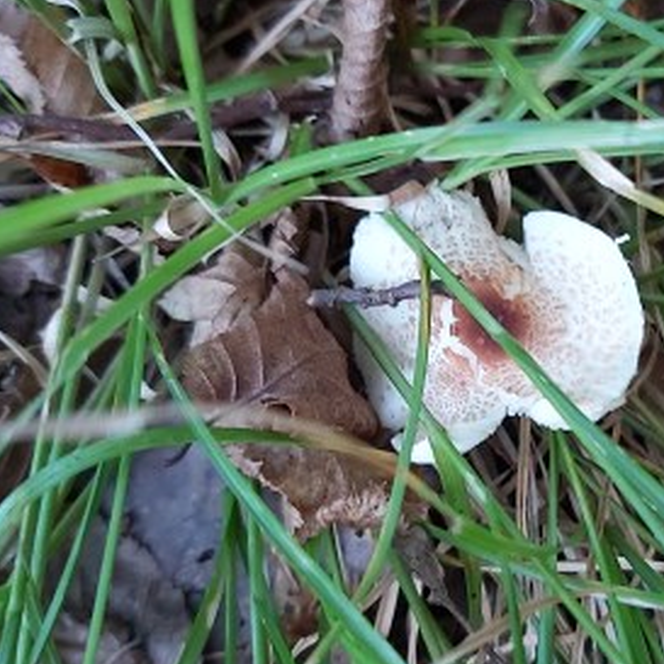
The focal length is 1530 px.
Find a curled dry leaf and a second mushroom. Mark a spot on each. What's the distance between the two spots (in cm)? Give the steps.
Curled dry leaf: at (293, 390), depth ≈ 23.8 cm
Second mushroom: at (521, 295), depth ≈ 24.4 cm
Gap in the image plane ≈ 3.9 cm
Depth gap = 24.4 - 23.8 = 0.6 cm
Distance = √(gap in the image plane² + depth gap²) = √(3.9² + 0.6²) = 3.9 cm
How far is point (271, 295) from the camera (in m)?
0.25
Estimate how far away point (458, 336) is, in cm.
24.3
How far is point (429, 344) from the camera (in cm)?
23.8
